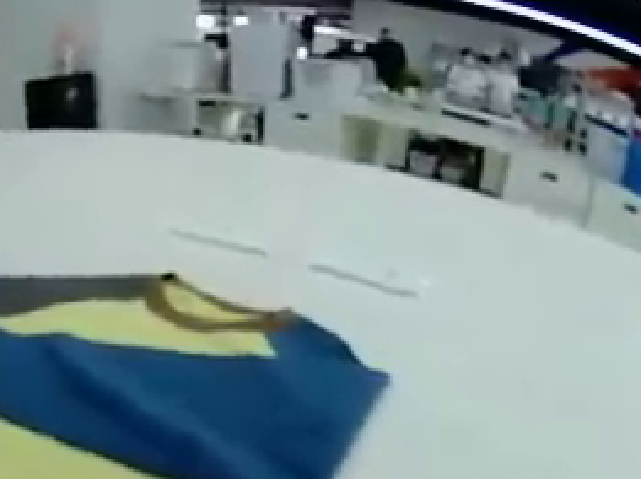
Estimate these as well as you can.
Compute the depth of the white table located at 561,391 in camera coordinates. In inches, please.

14.4 inches

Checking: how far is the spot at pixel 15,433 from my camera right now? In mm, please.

242 millimetres

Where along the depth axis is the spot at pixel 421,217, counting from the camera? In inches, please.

30.3 inches

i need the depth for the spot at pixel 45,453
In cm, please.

23.2 centimetres

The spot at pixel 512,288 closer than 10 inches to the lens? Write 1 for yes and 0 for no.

0

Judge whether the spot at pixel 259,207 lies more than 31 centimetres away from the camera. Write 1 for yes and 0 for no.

1

